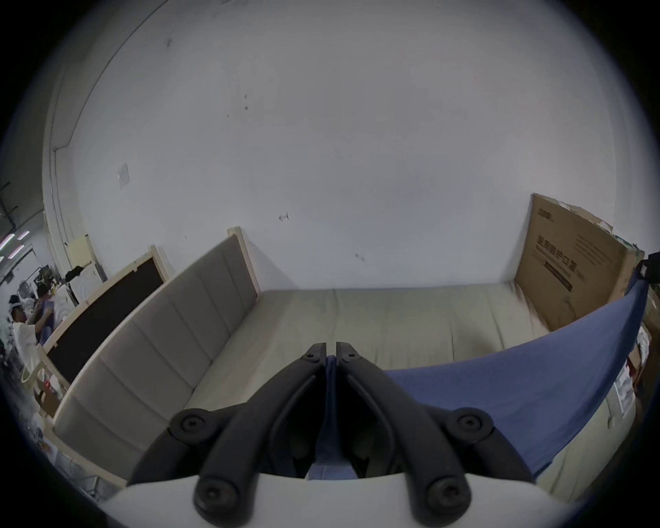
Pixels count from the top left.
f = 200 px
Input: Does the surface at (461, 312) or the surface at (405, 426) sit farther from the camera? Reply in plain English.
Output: Of the pair the surface at (461, 312) and the surface at (405, 426), the one farther out is the surface at (461, 312).
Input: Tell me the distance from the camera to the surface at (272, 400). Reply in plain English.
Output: The estimated depth of the surface at (272, 400) from the camera is 0.059 m.
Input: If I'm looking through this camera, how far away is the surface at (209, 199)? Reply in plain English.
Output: Relative to the camera, the surface at (209, 199) sits at a depth of 0.869 m.
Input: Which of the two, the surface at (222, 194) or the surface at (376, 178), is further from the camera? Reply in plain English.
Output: Between the surface at (222, 194) and the surface at (376, 178), the one lying at greater depth is the surface at (222, 194).
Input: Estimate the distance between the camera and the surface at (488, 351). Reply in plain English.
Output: In this image, the depth of the surface at (488, 351) is roughly 0.502 m.
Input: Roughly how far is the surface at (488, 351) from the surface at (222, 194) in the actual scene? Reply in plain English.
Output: In the real scene, the surface at (488, 351) and the surface at (222, 194) are separated by 1.334 m, point to point.
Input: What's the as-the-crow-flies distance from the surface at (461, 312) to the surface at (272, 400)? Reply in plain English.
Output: The estimated distance from the surface at (272, 400) to the surface at (461, 312) is 0.877 m.
